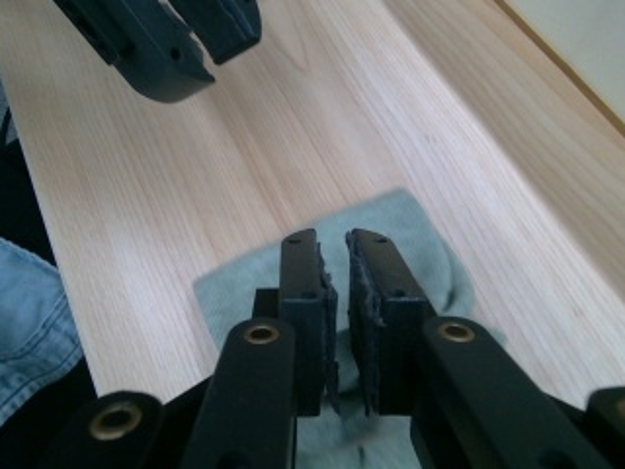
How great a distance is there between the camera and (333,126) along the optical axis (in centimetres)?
17.6

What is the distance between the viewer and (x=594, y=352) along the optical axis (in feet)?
0.466

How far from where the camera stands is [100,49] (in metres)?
0.110

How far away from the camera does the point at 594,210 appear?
0.519 feet

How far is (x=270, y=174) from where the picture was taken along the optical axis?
17.0 centimetres

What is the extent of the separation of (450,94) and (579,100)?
51 millimetres

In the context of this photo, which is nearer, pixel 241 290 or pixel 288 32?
pixel 241 290

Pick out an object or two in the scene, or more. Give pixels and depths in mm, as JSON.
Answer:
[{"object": "cloth", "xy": [432, 256], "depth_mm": 149}]

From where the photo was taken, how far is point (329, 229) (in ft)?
0.525

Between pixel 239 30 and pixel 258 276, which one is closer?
pixel 239 30

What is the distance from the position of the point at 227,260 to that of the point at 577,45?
0.513 feet

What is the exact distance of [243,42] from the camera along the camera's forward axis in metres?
0.124

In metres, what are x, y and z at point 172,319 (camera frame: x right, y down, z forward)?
(-0.051, 0.031, 0.152)

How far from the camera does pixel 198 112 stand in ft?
0.596

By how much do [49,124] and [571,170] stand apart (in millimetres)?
217

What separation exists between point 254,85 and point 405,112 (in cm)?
6.6

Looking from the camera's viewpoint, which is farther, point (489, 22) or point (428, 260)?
point (489, 22)

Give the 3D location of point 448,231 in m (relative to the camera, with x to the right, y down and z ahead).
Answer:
(0.050, -0.001, 0.158)
